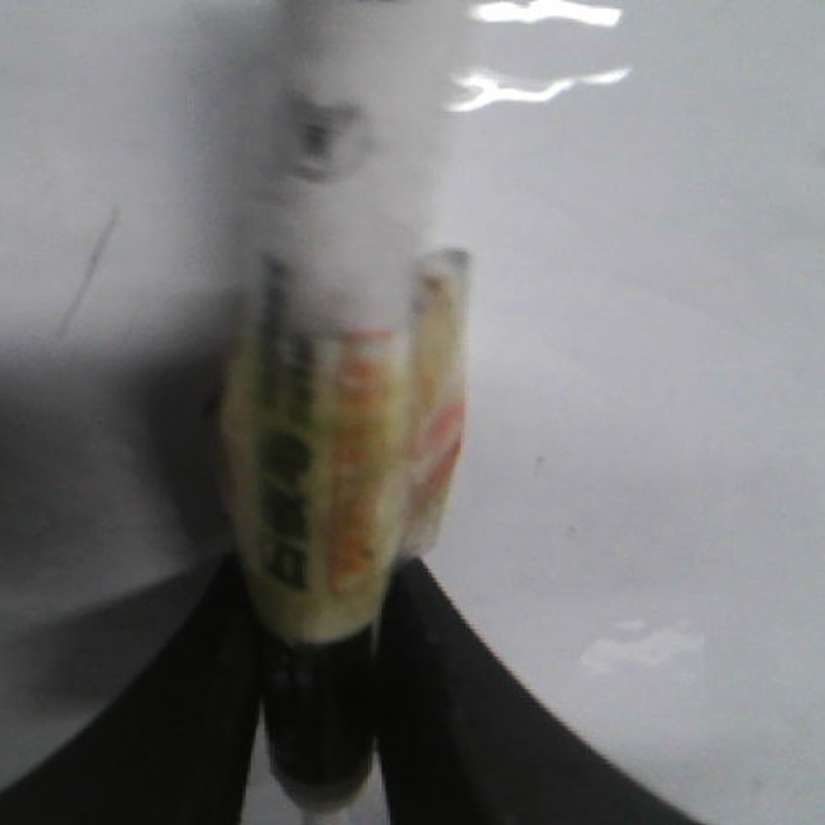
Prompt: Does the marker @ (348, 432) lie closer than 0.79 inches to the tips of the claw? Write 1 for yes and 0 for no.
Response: 0

